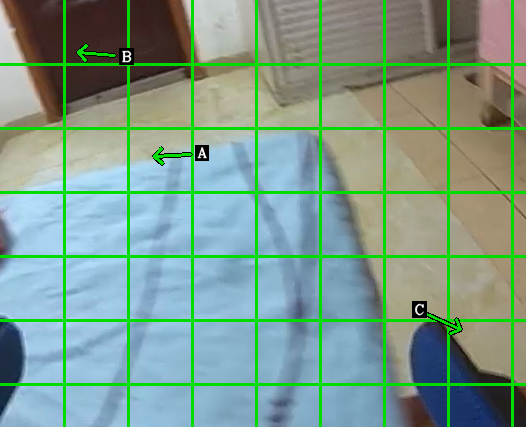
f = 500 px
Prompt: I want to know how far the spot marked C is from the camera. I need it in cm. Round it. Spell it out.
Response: one hundred seven centimetres

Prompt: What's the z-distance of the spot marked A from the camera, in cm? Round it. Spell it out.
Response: one hundred ninety-nine centimetres

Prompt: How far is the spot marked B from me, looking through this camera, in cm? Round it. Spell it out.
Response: two hundred forty-one centimetres

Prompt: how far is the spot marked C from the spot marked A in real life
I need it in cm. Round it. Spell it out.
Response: one hundred thirty-nine centimetres

